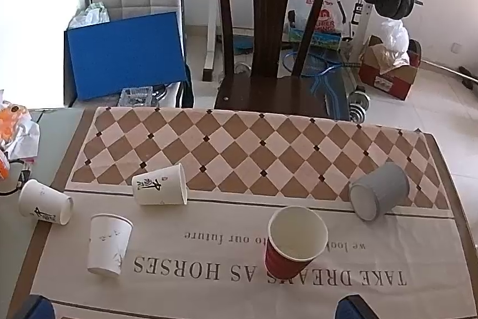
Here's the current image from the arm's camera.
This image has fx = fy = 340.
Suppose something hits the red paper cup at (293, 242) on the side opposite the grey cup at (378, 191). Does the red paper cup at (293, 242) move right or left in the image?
right
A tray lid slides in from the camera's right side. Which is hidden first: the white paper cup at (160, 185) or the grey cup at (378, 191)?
the grey cup
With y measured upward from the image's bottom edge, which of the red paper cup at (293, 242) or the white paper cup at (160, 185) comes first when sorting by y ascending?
the red paper cup
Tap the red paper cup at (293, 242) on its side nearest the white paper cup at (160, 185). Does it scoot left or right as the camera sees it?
right
